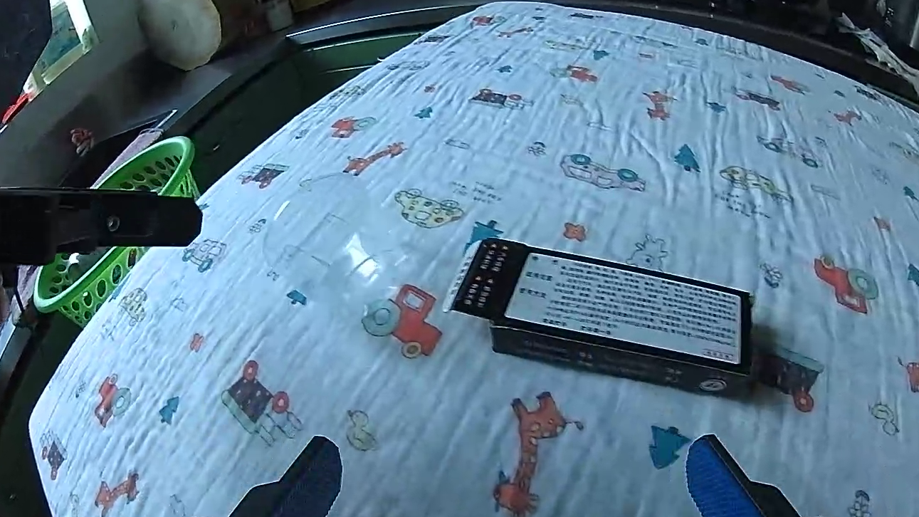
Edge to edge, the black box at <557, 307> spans 4.8 centimeters.
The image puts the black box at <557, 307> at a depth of 18.0 centimeters.
